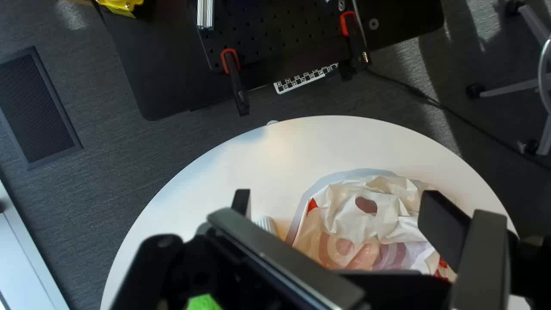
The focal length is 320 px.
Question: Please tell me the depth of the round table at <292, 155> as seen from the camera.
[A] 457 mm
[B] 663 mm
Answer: B

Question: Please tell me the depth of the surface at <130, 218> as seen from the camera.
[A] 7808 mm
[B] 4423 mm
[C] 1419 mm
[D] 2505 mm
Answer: C

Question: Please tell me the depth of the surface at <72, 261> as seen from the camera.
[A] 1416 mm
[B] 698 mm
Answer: A

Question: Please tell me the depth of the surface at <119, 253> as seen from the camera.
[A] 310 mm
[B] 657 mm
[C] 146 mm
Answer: B

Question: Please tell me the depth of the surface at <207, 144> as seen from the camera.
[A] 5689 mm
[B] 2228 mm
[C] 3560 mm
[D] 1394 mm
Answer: D

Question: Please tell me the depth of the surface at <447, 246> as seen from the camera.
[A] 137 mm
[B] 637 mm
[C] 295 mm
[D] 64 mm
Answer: A

